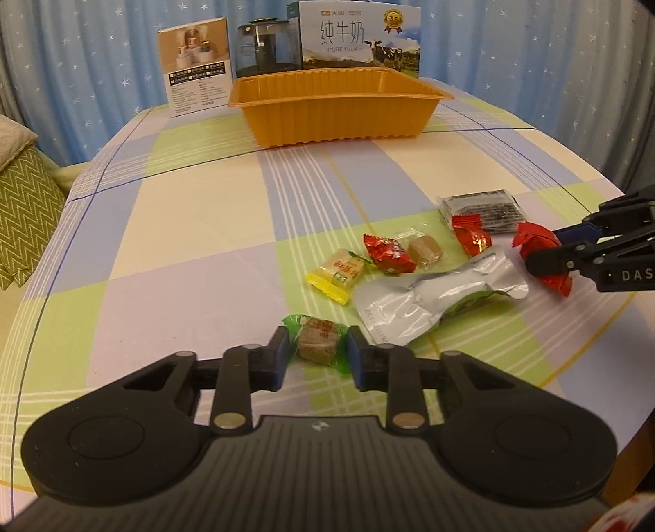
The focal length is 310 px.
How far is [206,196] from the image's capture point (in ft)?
0.940

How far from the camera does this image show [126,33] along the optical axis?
0.608 metres

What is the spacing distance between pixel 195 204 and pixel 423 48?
0.810 metres

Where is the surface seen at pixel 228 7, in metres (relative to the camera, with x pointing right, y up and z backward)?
(-0.256, 0.708, -0.613)

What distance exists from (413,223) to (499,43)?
2.825 ft

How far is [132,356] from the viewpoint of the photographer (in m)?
0.162

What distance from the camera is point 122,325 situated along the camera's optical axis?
0.178 meters

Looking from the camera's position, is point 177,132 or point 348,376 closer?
point 348,376

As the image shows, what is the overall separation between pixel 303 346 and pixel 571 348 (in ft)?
0.596

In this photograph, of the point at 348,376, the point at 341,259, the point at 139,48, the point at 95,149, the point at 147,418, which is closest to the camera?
the point at 147,418

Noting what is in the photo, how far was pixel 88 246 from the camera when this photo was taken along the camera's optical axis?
24.1 cm

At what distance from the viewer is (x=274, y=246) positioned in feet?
0.761

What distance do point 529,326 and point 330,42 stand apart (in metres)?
0.589

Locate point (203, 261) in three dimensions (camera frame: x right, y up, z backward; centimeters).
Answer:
(-8.8, -0.2, -22.1)

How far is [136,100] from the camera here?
2.569ft

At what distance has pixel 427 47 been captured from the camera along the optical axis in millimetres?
687

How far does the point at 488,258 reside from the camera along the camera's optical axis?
7.22 inches

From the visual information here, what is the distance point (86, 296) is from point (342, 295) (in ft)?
0.675

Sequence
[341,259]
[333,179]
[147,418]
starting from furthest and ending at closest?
[333,179]
[341,259]
[147,418]

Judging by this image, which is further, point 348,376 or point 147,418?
point 348,376

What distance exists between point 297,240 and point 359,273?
62 mm

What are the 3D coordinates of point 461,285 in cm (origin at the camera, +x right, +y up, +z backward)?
(8.4, -1.5, -16.7)

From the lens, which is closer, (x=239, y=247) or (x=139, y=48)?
(x=239, y=247)
